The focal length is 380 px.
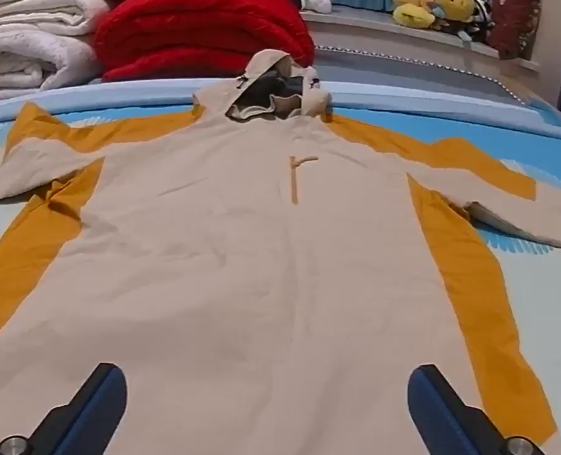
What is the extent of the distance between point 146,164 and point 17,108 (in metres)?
0.567

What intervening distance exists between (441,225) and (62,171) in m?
0.525

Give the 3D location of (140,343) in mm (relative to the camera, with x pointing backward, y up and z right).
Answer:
(-300, -98, -119)

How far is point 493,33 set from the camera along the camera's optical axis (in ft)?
4.141

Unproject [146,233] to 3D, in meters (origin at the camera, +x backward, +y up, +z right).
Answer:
(-0.422, -0.005, -0.153)

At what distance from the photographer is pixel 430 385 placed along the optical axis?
91 millimetres

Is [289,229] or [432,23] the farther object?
[432,23]

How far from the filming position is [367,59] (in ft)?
4.158

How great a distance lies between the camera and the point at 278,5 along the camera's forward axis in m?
0.885

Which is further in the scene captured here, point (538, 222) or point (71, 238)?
point (538, 222)

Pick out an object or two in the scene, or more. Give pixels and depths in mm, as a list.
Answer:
- red blanket [201,32]: 847 mm

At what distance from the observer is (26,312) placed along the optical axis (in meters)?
0.312

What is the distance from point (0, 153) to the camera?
23.16 inches

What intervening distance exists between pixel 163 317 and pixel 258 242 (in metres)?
0.139

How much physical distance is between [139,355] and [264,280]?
0.454ft

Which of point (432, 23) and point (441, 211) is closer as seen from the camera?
point (441, 211)

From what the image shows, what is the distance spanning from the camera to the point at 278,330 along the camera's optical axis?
1.056 ft

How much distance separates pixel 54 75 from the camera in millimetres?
839
